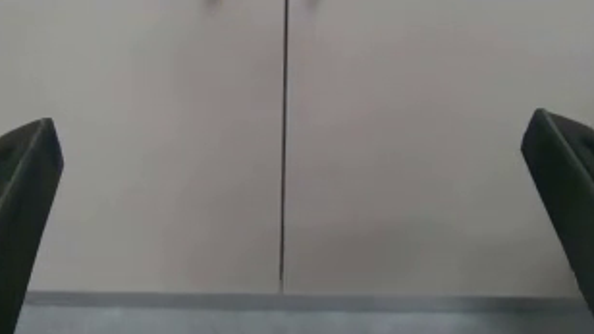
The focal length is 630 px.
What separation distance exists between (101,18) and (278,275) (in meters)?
0.372

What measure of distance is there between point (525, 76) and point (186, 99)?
29.0 centimetres

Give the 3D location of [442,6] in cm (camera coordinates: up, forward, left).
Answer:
(12.4, 49.5, -11.1)

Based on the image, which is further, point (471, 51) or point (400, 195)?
point (400, 195)

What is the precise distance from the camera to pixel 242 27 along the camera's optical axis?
0.496 m

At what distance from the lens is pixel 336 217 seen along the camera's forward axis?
2.180 ft

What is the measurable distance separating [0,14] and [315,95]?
265 mm

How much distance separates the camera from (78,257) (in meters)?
0.694

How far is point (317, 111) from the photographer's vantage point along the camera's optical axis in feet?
1.846

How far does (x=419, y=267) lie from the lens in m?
0.732

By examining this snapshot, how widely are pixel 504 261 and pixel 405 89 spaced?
0.284 meters

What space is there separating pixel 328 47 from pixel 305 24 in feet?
0.096

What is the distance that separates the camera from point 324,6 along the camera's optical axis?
488mm

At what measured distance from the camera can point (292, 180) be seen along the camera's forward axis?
624 millimetres

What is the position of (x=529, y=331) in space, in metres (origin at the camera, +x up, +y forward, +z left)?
(-0.219, 0.868, -0.308)

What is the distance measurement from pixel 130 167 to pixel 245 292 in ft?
0.781

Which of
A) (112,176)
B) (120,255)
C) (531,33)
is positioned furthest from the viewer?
(120,255)

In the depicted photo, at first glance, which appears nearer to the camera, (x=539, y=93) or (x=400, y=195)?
(x=539, y=93)

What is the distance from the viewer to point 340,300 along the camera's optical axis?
861mm

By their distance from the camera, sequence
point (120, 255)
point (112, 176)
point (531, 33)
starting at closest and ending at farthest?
point (531, 33) < point (112, 176) < point (120, 255)

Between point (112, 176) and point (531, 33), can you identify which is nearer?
point (531, 33)

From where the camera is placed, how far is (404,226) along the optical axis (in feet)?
2.236

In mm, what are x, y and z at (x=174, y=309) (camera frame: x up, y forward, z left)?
(-196, 857, 171)
